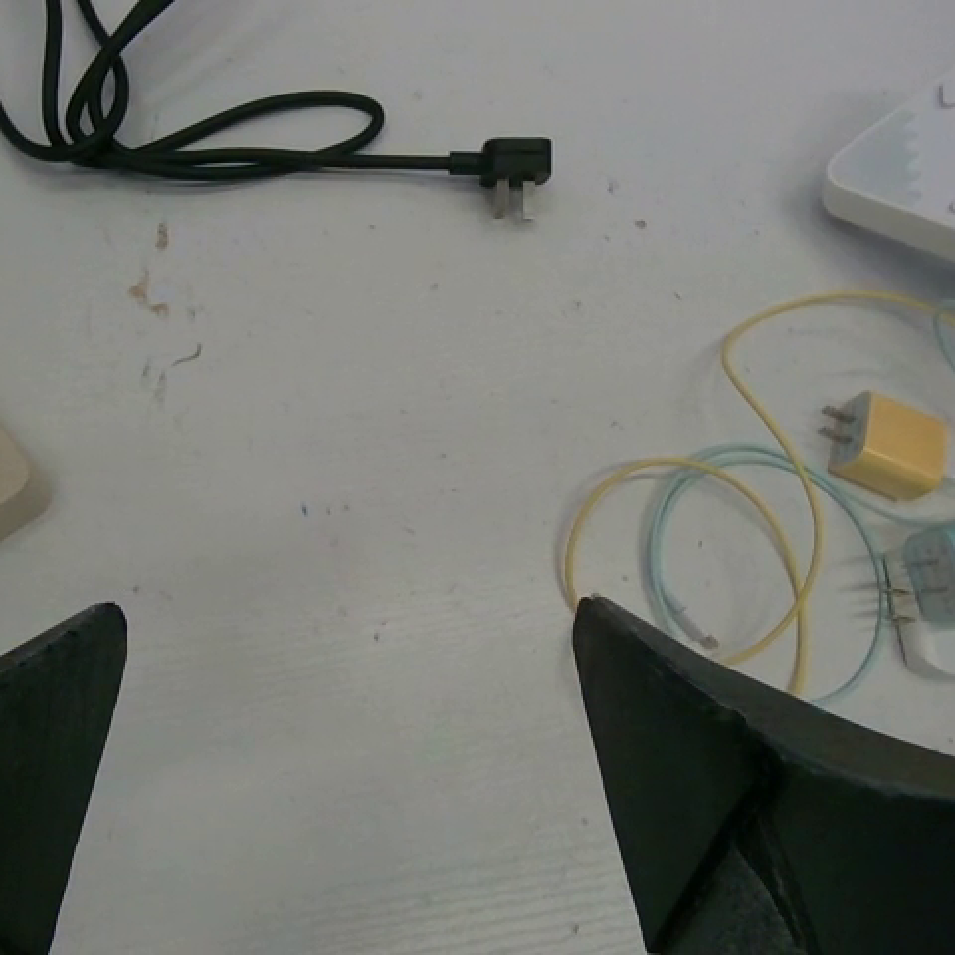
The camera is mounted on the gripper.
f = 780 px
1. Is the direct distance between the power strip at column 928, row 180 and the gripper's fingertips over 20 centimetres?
yep
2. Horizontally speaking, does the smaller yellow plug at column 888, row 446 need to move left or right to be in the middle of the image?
left
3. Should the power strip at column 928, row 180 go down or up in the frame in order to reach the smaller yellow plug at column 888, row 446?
down
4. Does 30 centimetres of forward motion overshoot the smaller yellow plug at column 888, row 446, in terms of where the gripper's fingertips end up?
yep
